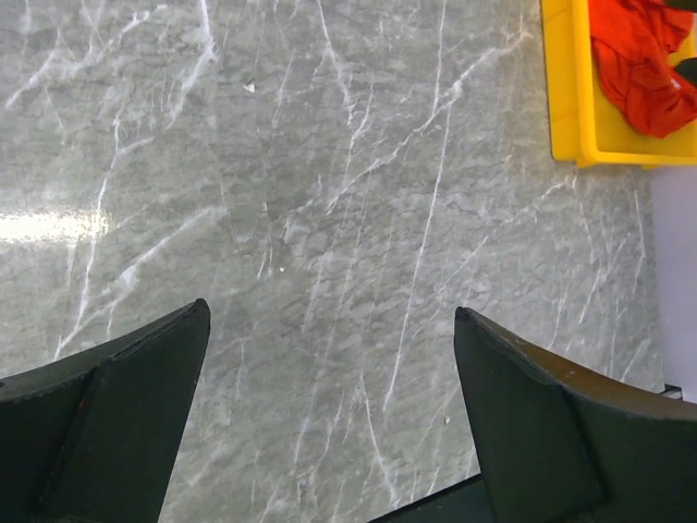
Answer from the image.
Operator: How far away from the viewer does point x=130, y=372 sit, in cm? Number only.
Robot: 9.7
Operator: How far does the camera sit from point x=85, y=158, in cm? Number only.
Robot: 30.9
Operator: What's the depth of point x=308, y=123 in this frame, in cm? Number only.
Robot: 38.8
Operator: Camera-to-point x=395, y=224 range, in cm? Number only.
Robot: 43.0
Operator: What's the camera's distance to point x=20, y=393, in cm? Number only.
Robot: 7.0
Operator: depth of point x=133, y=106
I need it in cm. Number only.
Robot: 32.4
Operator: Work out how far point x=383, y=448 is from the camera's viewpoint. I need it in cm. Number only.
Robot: 42.1
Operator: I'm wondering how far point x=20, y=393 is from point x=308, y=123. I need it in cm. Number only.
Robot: 35.2
